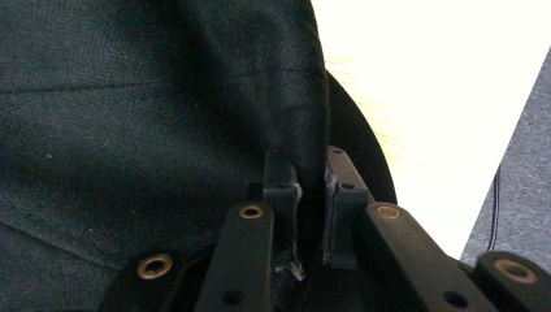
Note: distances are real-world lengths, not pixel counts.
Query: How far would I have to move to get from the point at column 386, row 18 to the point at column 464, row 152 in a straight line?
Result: 13.1 cm.
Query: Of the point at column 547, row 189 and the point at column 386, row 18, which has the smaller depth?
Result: The point at column 386, row 18.
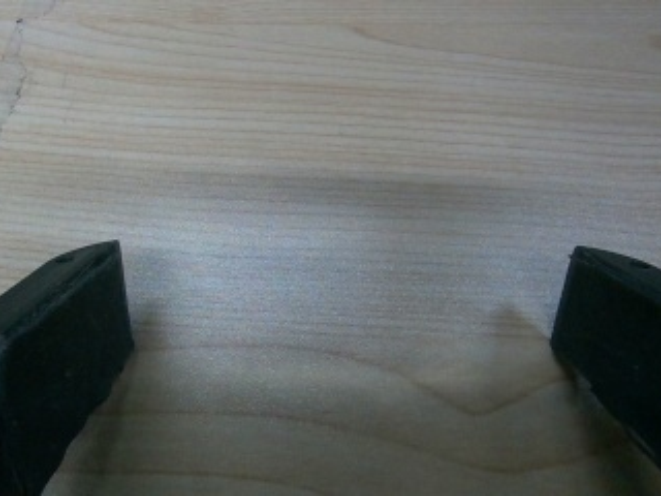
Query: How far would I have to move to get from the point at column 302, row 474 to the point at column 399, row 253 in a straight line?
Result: 6.7 cm.
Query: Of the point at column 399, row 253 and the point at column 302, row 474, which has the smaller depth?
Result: The point at column 302, row 474.
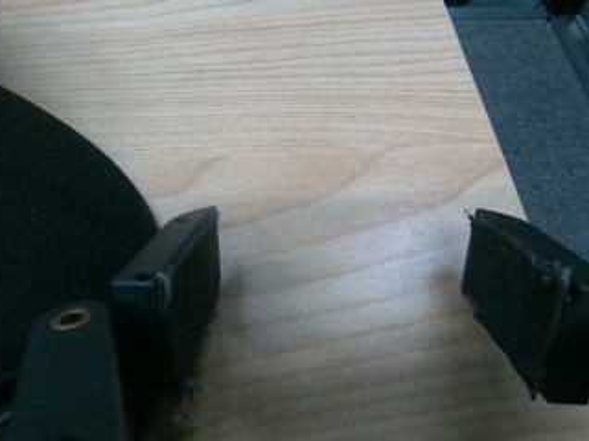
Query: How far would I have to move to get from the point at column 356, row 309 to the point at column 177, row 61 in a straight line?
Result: 11.3 cm.
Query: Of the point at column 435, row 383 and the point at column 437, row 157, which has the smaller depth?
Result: The point at column 435, row 383.
